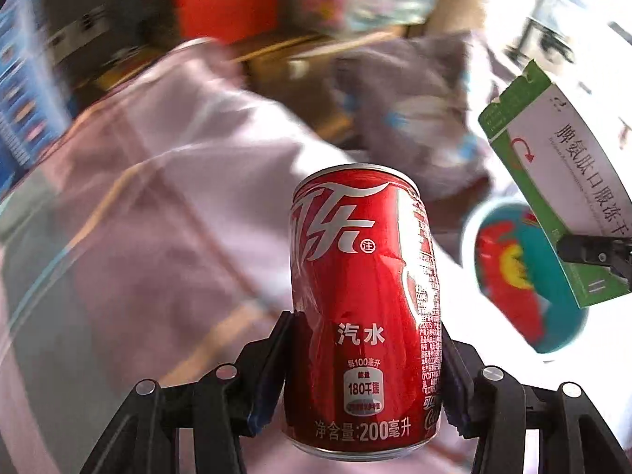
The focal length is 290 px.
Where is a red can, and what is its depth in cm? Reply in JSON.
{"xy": [361, 397], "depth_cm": 7.1}
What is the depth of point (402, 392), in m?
0.07
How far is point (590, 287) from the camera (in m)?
0.16
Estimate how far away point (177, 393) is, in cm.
6.4
